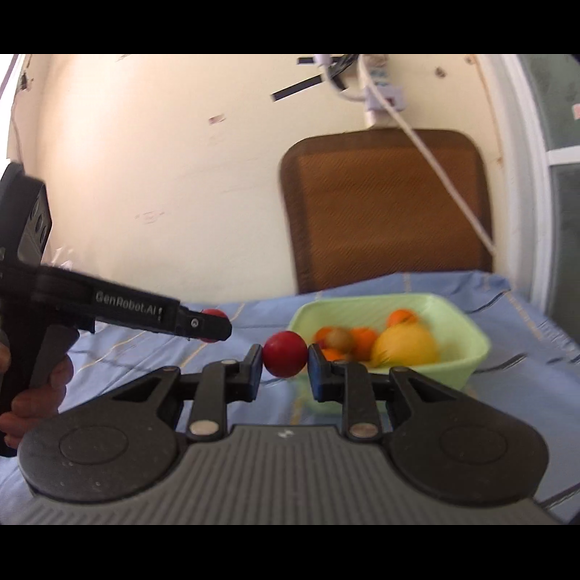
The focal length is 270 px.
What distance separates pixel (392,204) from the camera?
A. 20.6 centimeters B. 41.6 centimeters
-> B
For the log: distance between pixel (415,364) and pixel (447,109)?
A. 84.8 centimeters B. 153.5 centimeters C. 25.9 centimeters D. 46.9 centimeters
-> D
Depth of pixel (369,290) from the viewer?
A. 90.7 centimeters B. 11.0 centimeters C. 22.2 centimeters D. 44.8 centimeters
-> D
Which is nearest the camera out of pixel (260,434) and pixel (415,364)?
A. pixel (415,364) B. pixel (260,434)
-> B
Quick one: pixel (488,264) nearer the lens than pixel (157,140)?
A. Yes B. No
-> A
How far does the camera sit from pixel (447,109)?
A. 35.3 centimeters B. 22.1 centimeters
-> A
